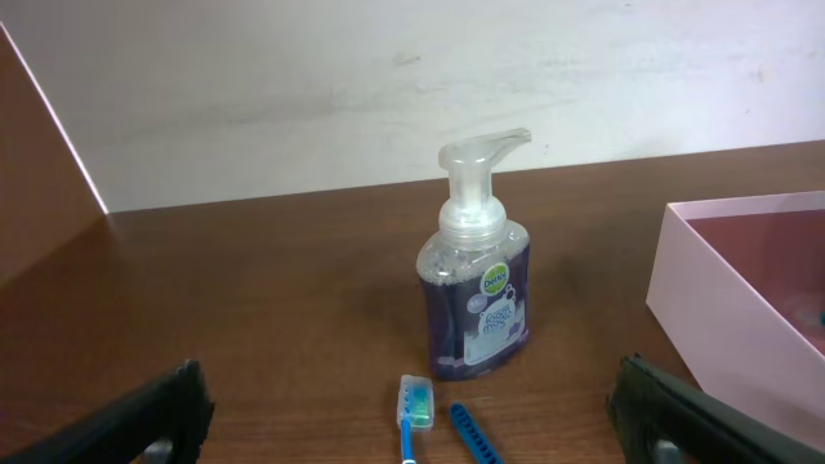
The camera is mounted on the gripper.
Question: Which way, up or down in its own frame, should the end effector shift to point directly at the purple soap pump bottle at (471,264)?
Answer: Down.

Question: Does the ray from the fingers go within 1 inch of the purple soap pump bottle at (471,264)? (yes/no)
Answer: No.

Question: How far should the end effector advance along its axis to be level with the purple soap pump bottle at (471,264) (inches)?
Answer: 5.9 inches.

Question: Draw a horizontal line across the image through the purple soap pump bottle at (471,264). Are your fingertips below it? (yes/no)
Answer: Yes.

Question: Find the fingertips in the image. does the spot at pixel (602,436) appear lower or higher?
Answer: Lower.

